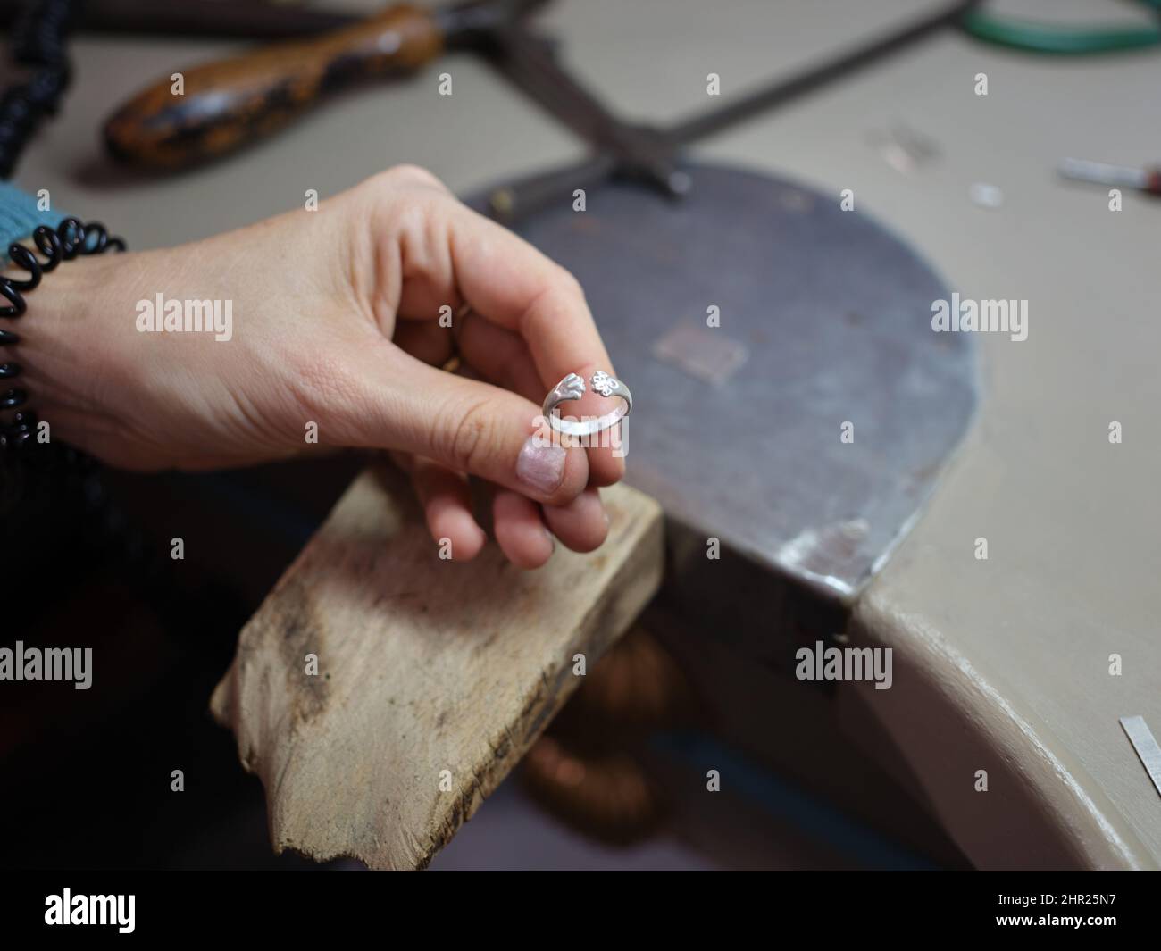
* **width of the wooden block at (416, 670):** 7.3 centimetres
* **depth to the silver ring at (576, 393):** 26.3 centimetres
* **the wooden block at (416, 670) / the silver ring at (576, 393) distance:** 7.5 centimetres
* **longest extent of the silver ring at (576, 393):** 2.0 centimetres
